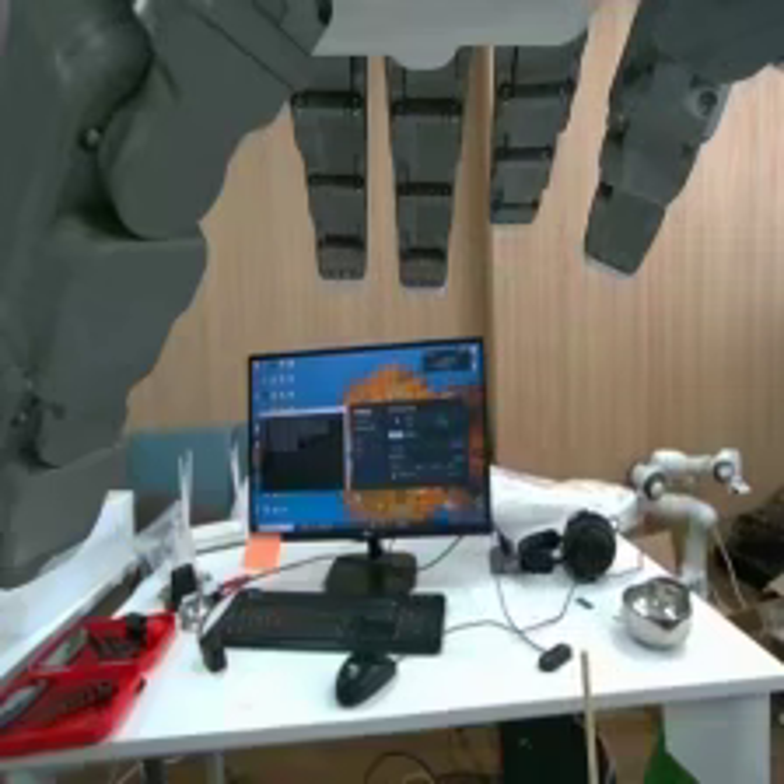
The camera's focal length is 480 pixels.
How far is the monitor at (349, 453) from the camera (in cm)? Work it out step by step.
Actual size ≈ 54.3 cm
Edges: (250, 453), (488, 453)
Apparent size = 488 - 250 = 238 px
Depth = focal length · actual size / apparent size = 480 · 54.3 / 238 = 109.5 cm
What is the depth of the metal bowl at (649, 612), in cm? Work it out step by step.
Actual size ≈ 11.0 cm
Edges: (624, 612), (691, 612)
Apparent size = 691 - 624 = 67 px
Depth = focal length · actual size / apparent size = 480 · 11.0 / 67 = 78.8 cm
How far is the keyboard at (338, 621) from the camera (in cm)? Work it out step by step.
Actual size ≈ 43.4 cm
Edges: (222, 617), (442, 626)
Apparent size = √((442 - 222)² + (626 - 617)²) = 220 px
Depth = focal length · actual size / apparent size = 480 · 43.4 / 220 = 94.7 cm
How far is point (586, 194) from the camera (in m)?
2.594
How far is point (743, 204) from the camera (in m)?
2.745
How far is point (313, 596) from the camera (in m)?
1.000
